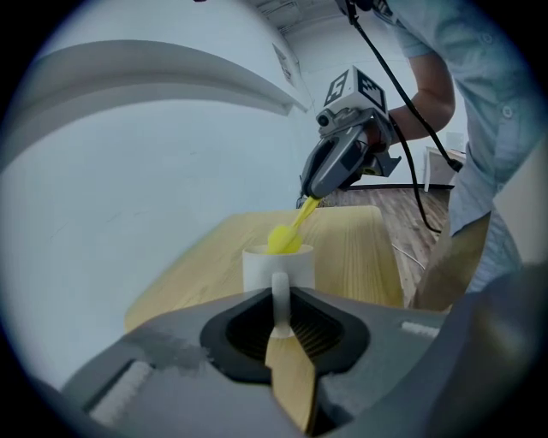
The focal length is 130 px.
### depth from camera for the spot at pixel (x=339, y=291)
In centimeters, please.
approx. 16.7 cm

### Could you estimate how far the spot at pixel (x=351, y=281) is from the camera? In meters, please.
approx. 0.172 m

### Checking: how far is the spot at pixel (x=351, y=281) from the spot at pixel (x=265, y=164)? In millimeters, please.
approx. 929 mm

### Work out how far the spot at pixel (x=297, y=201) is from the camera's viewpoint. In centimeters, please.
approx. 148.6 cm

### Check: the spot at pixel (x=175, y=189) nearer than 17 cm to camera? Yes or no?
no

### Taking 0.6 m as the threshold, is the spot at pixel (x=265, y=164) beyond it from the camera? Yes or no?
yes

